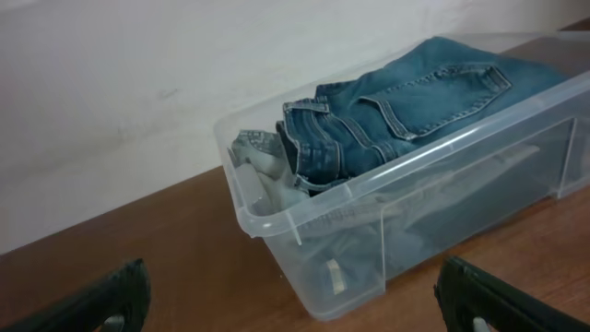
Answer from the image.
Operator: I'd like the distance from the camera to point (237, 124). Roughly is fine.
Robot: 60 cm
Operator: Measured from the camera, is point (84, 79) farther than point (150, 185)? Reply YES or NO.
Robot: NO
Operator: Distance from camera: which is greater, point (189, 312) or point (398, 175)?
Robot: Point (189, 312)
